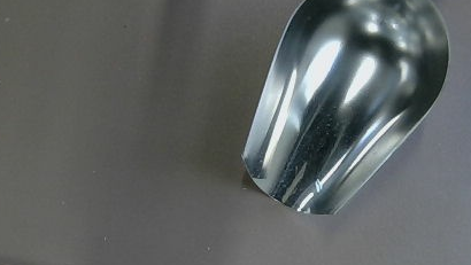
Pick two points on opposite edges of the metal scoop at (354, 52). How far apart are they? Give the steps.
Physical size ≈ 9.5 cm
Opposite edges: (286, 28), (442, 84)
Size in the image = sqrt((442 - 286)^2 + (84 - 28)^2) = 166 px
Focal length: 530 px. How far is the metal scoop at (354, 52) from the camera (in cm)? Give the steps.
Depth = focal length * physical size / size in the image = 530 * 9.5 / 166 = 30.3 cm
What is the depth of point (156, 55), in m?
0.347
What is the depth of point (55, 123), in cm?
34.7
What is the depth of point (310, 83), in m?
0.320
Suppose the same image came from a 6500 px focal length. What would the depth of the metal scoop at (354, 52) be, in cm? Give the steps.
Depth = focal length * physical size / size in the image = 6500 * 9.5 / 166 = 372.0 cm
